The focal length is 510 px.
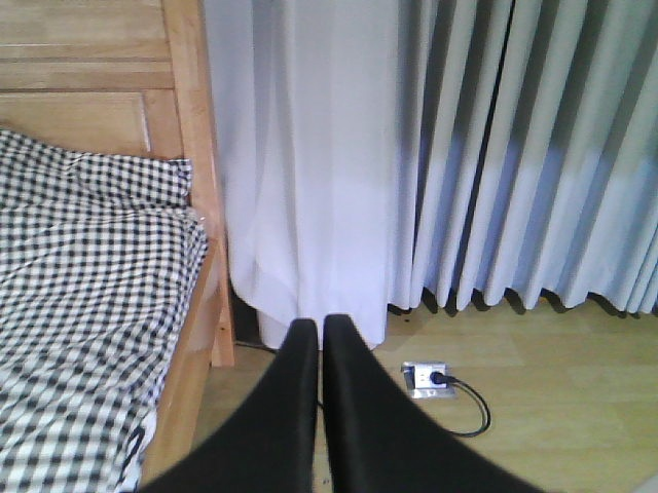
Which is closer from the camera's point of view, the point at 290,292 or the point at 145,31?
the point at 145,31

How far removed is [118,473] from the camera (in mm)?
547

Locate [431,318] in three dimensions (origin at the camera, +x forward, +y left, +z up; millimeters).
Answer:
(1562, -344, -285)

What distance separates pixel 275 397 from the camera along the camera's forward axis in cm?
8.6

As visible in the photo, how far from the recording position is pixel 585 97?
1234 millimetres

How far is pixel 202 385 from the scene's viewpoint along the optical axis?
0.996 meters

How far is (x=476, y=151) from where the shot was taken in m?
1.294

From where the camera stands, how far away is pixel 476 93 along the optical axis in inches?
48.61

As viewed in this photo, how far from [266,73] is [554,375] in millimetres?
1073

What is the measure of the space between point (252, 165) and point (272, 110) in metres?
0.141

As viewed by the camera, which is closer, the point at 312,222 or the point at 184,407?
the point at 184,407

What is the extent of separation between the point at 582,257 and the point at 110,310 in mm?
1286

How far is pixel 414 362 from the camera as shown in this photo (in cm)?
140.1

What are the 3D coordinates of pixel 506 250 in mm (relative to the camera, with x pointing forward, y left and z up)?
(1464, -535, -70)

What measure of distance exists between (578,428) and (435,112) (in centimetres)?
83.2

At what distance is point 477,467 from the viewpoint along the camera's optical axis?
0.071 metres

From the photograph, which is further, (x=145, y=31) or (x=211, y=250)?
(x=211, y=250)

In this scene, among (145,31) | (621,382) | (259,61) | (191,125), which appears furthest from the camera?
(621,382)

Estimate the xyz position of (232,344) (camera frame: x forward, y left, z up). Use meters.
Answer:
(1.354, 0.228, -0.316)

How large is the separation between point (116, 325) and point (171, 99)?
1.598 feet

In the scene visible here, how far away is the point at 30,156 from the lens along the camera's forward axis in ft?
3.231

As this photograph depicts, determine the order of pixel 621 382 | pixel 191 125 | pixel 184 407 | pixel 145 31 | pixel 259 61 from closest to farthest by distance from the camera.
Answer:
1. pixel 184 407
2. pixel 145 31
3. pixel 191 125
4. pixel 259 61
5. pixel 621 382

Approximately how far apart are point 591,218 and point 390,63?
2.499 ft
